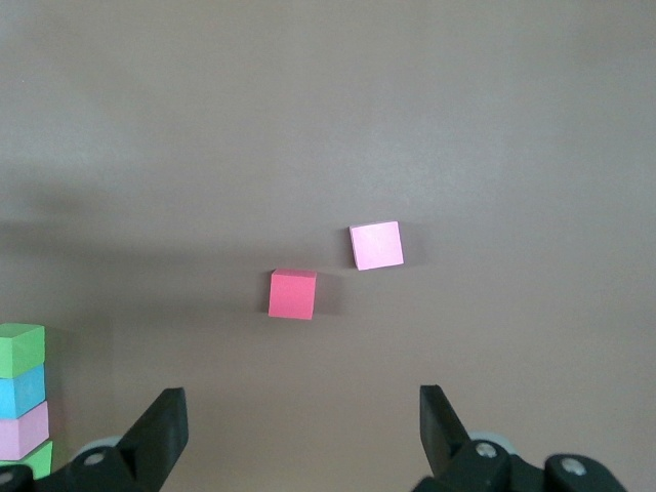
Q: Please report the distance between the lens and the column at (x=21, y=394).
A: 57.9 cm.
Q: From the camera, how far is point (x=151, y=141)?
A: 58.5 cm.
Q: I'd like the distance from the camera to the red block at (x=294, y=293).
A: 54.5 cm.
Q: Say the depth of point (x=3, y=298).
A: 61.4 cm.
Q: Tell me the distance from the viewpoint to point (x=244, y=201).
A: 59.2 cm.
